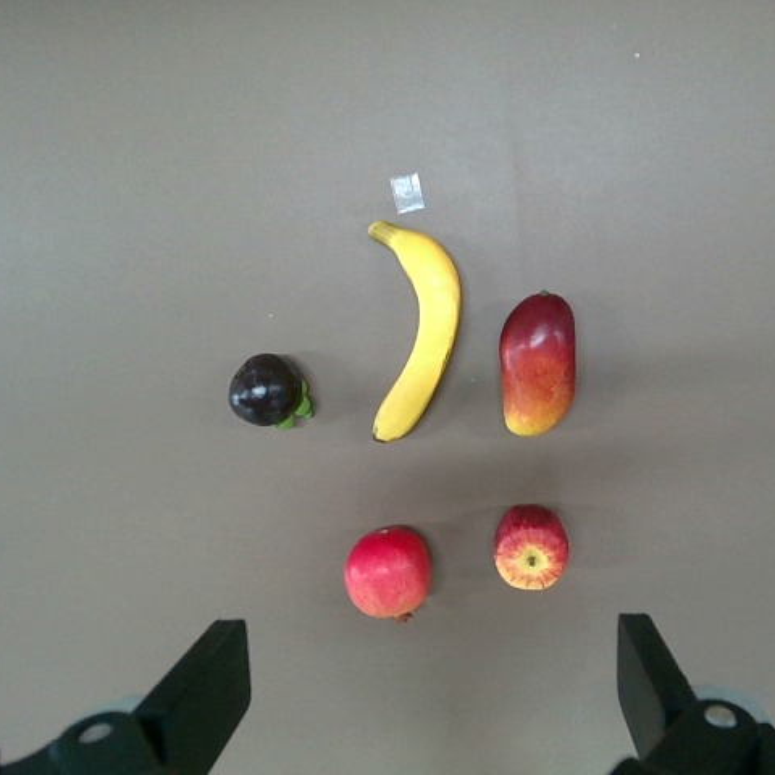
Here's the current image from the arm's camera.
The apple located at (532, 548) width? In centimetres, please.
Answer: Side to side, the width of the apple located at (532, 548) is about 6.5 cm.
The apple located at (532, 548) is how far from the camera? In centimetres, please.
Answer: The depth of the apple located at (532, 548) is 54.2 cm.
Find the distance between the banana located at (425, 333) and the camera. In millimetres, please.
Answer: From the lens, the banana located at (425, 333) is about 524 mm away.
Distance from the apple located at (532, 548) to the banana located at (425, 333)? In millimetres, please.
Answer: The estimated distance from the apple located at (532, 548) to the banana located at (425, 333) is 206 mm.
